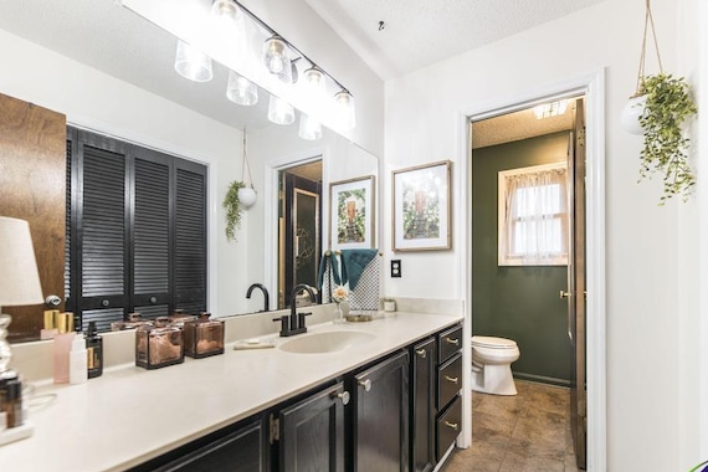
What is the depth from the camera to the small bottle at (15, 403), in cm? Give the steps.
Edge pixels: (12, 379), (15, 428)
Physical size across the view ≈ 9.2 cm
Size in the image = √((15 - 12)² + (428 - 379)²) = 49 px
Focal length ≈ 320 px
Depth = focal length · physical size / size in the image = 320 · 9.2 / 49 = 60.1 cm
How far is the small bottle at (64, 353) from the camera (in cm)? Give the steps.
Edge pixels: (66, 312), (59, 384)
Physical size across the view ≈ 20.1 cm
Size in the image = √((66 - 59)² + (384 - 312)²) = 72 px
Depth = focal length · physical size / size in the image = 320 · 20.1 / 72 = 89.3 cm
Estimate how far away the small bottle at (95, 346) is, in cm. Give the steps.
Edge pixels: (93, 321), (96, 377)
Physical size across the view ≈ 16.8 cm
Size in the image = √((96 - 93)² + (377 - 321)²) = 56 px
Depth = focal length · physical size / size in the image = 320 · 16.8 / 56 = 96.0 cm
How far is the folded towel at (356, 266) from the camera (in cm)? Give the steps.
Edge pixels: (354, 248), (354, 290)
Physical size across the view ≈ 27.5 cm
Size in the image = 290 - 248 = 42 px
Depth = focal length · physical size / size in the image = 320 · 27.5 / 42 = 209.5 cm
